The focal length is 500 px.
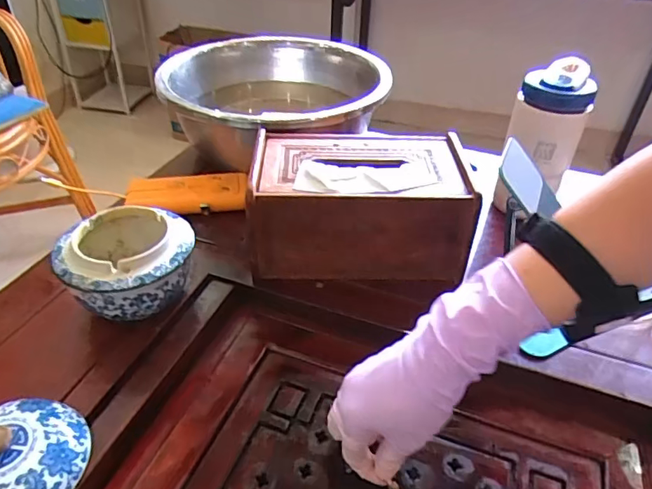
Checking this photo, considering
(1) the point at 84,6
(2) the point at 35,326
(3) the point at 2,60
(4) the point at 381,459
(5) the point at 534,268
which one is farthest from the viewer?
(1) the point at 84,6

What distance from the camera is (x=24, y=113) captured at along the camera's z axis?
1333 mm

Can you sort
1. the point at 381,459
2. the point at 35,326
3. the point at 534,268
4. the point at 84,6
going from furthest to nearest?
the point at 84,6 → the point at 35,326 → the point at 381,459 → the point at 534,268

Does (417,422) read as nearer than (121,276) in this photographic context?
Yes

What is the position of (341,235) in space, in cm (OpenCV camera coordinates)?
(1.5, -0.8, 49.4)

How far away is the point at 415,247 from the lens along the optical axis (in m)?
0.50

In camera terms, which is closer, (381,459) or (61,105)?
(381,459)

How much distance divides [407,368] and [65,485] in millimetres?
248

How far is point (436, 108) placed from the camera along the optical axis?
2.30 meters

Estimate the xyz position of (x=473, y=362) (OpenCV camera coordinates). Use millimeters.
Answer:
(94, 75, 317)

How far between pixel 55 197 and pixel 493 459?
156.5 centimetres

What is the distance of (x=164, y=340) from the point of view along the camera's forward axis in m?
0.46

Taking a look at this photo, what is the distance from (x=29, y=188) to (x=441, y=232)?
4.897 ft

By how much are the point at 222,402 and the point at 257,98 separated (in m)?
0.51

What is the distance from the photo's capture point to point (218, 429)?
424 millimetres

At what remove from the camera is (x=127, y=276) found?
41.7 cm

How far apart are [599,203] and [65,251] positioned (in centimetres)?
41.0

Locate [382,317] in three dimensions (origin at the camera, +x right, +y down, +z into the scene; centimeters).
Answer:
(5.8, 7.4, 51.0)

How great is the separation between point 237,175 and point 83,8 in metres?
2.13

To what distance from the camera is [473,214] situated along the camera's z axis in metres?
0.48

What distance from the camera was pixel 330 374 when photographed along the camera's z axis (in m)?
0.47

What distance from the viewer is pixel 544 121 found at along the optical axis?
0.57 meters

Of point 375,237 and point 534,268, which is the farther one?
point 375,237
